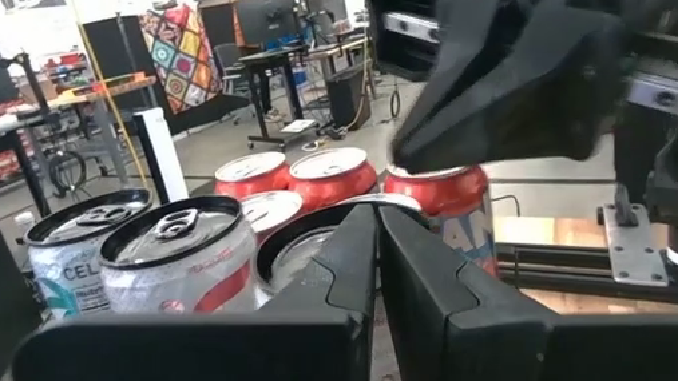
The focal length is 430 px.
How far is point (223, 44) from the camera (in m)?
5.238
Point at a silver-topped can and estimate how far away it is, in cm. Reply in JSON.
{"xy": [177, 257], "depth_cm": 14.2}
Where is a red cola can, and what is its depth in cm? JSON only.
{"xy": [250, 175], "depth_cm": 31.3}
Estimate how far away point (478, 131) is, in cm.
15.0
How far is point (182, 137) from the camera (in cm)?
530.2
